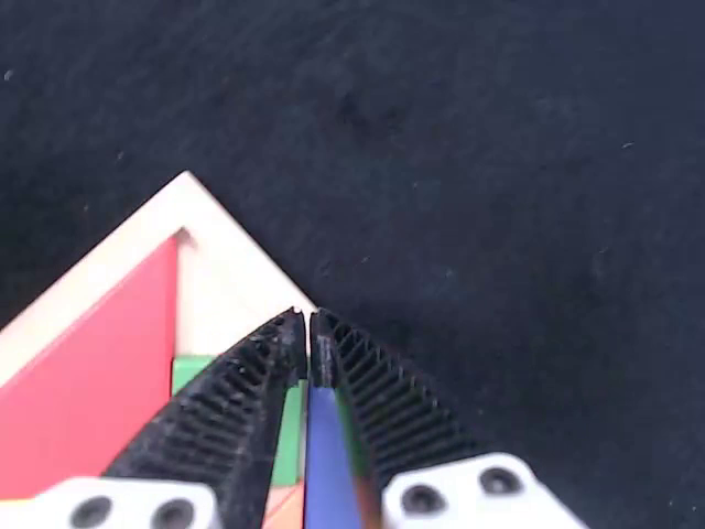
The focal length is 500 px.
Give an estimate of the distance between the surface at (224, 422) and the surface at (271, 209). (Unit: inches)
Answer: approx. 3 in
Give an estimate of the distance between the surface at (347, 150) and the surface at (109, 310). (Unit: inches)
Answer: approx. 3 in
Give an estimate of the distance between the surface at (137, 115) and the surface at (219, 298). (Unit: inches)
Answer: approx. 2 in
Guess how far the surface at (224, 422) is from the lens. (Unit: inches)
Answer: approx. 4 in
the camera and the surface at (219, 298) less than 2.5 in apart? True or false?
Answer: false
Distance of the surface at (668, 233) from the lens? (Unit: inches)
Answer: approx. 7 in
